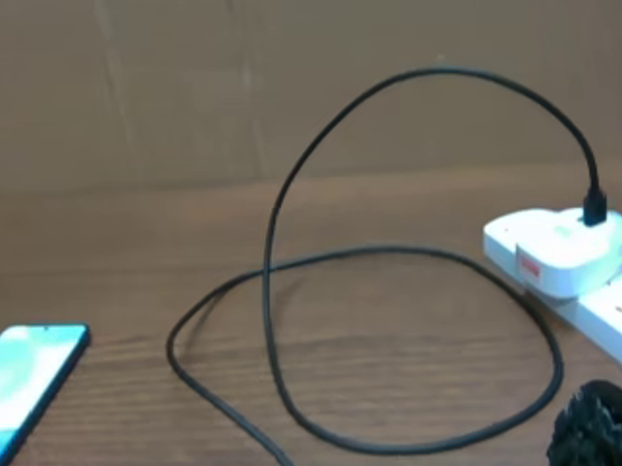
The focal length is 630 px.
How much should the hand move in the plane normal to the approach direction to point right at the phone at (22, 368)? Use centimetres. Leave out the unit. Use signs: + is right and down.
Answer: [-17.7, 22.9]
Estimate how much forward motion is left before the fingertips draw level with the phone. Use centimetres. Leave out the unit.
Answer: 27.0
